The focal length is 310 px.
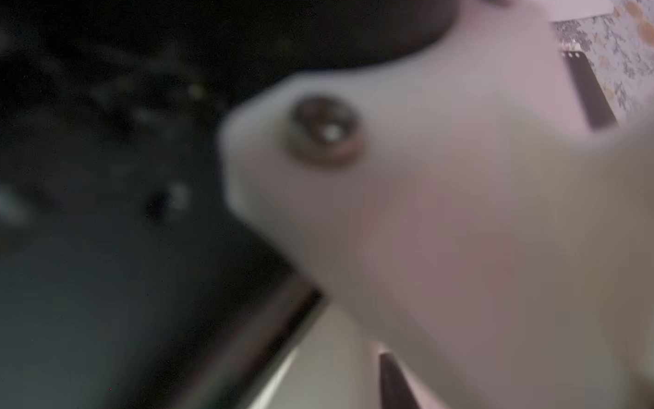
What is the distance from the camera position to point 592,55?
1.214ft

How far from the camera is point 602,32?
38.9 cm

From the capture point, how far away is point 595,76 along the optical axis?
359 mm

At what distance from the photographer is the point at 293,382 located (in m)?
0.081

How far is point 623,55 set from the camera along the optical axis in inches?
15.00
